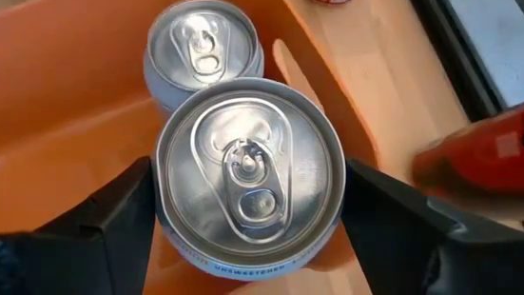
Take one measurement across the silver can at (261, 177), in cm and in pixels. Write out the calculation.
True size ≈ 5.6 cm
Endpoints: (157, 187), (344, 170)
Apparent size = √((344 - 157)² + (187 - 170)²) = 188 px
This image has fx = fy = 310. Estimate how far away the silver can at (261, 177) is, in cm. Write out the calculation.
Distance = focal length × true size / apparent size = 310 × 5.6 / 188 = 9.2 cm
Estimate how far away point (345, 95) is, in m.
0.15
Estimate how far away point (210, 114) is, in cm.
9.6
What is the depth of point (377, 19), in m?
0.31
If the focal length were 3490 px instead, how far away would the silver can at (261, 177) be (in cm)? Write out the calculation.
Distance = focal length × true size / apparent size = 3490 × 5.6 / 188 = 104.0 cm
